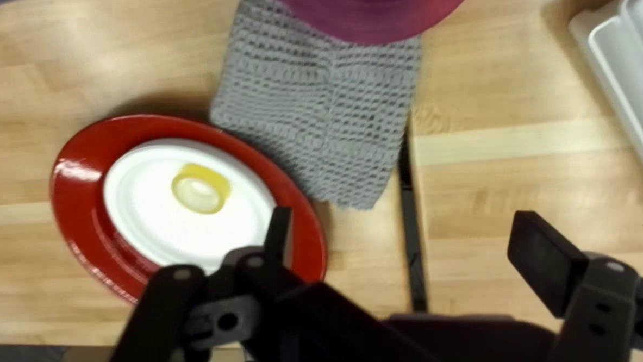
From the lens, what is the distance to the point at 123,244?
385 mm

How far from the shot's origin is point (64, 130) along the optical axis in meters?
0.342

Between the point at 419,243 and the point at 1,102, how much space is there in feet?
1.241

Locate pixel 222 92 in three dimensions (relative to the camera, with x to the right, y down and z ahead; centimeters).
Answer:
(-6.7, -5.9, 26.9)

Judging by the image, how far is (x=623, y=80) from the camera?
0.819 ft

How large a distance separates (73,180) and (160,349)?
311mm

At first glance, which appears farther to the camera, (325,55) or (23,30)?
(23,30)

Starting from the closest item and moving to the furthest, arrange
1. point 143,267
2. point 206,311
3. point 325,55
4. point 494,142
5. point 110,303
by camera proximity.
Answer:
1. point 206,311
2. point 325,55
3. point 494,142
4. point 143,267
5. point 110,303

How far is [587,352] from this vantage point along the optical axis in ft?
0.243

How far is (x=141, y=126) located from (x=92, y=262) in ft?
0.564

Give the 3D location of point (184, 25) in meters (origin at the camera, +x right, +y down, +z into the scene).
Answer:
(-0.096, -0.109, 0.280)

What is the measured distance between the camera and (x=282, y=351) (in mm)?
97

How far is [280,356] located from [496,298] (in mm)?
345

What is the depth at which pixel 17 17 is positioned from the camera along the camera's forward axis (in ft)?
0.976

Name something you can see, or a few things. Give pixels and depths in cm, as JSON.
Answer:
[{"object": "red plate", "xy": [74, 200], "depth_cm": 35.0}, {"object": "white plate", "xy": [144, 200], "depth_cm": 34.2}]

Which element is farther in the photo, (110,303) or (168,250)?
(110,303)

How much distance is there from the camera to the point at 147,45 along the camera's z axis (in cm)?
29.2

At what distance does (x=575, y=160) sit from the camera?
29.8cm
